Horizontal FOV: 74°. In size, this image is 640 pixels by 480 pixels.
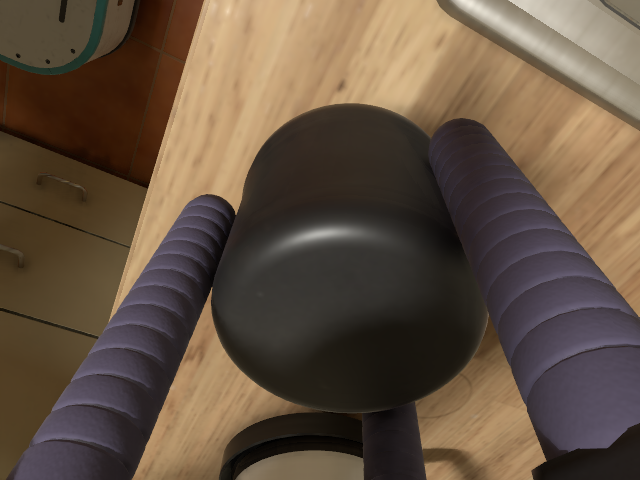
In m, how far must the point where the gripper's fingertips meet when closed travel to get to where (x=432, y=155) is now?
0.042

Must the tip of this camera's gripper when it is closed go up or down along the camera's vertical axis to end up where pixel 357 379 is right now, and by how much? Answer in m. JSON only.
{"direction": "down", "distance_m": 0.038}

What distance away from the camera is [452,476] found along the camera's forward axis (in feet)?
1.492

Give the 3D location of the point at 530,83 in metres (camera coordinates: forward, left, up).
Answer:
(0.229, -0.114, 0.085)

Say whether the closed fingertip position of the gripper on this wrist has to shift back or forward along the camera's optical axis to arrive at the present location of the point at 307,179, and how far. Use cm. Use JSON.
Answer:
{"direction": "back", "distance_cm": 4.3}

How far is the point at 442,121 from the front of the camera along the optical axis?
0.786ft

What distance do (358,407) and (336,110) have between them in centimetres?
8.6

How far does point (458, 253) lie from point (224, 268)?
0.051 meters

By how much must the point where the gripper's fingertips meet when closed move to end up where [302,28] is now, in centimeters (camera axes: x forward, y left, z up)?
(7.2, 1.8, 10.4)

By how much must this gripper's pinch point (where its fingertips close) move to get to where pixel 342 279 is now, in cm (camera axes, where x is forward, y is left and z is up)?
(-5.0, 0.5, -1.1)

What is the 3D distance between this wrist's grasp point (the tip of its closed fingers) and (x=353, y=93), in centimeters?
11.9

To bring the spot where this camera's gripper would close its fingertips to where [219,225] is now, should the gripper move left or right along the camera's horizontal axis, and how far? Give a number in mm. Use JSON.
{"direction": "left", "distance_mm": 38}

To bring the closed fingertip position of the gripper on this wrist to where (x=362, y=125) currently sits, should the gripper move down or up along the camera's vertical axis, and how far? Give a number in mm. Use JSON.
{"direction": "up", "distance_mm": 31}

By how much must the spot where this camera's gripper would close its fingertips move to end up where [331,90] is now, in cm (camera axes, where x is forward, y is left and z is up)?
(8.9, 0.3, 7.9)

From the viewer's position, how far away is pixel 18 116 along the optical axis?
3.744ft

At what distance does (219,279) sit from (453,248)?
0.172 feet

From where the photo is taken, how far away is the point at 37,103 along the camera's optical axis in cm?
112.3

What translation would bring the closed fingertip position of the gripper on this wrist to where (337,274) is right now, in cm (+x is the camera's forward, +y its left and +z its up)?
(-5.1, 0.6, -0.9)

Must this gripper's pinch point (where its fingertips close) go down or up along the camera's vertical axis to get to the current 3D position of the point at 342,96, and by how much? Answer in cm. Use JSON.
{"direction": "up", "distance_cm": 7.7}

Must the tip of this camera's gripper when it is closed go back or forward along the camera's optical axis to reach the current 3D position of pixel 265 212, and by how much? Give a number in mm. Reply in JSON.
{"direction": "back", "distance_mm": 47}
